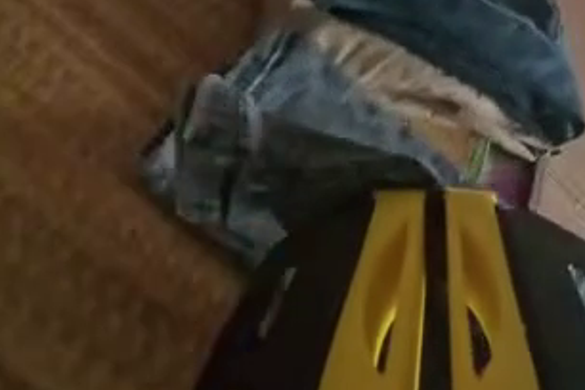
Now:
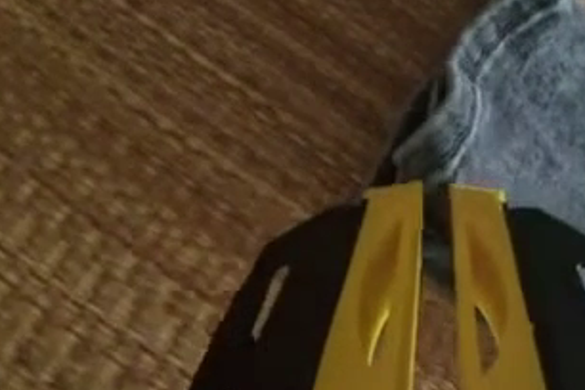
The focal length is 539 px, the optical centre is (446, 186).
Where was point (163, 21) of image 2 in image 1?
[13, 30]
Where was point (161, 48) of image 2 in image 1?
[10, 48]
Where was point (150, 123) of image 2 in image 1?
out of view
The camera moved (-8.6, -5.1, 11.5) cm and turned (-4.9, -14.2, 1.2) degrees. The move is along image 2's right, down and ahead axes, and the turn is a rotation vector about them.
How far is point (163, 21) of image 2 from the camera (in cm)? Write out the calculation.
Match in image 1: (13, 30)
Lens distortion: too large to triangulate
Depth by eye ~ 25.2 cm
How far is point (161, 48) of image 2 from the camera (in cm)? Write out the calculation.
Match in image 1: (10, 48)
Lens distortion: too large to triangulate
Depth by eye ~ 24.7 cm
